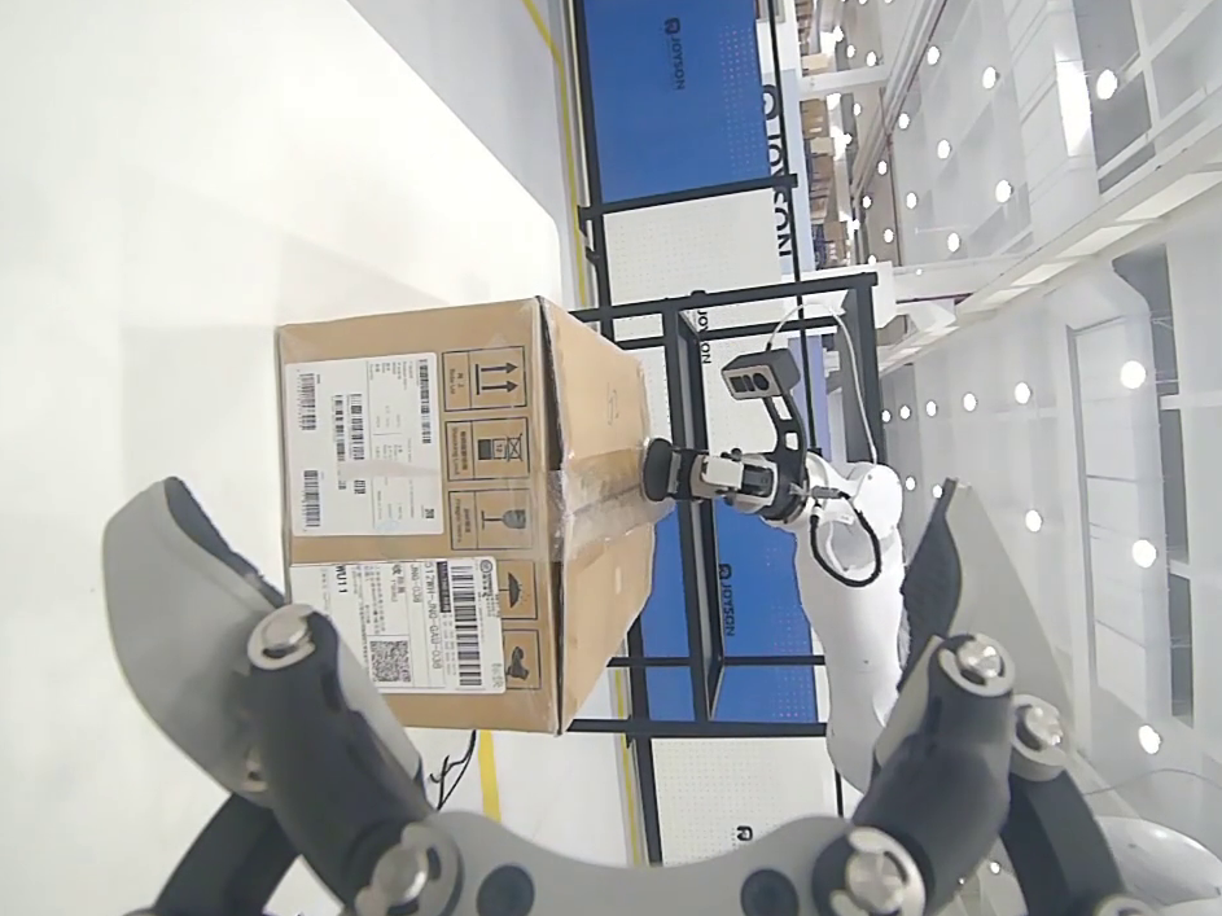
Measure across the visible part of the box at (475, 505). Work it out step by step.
Physical span: about 23.0 cm
Opposite edges: (468, 307), (484, 727)
Span in pixels = sqrt((484 - 468)^2 + (727 - 307)^2) = 420 px
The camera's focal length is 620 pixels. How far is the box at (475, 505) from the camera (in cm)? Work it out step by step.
Distance from the camera = focal length * physical span / span in pixels = 620 * 23.0 / 420 = 34.0 cm
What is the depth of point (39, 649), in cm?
22.2
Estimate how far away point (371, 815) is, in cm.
6.6
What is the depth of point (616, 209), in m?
3.341
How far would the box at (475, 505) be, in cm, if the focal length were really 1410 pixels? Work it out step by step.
Distance from the camera = focal length * physical span / span in pixels = 1410 * 23.0 / 420 = 77.2 cm
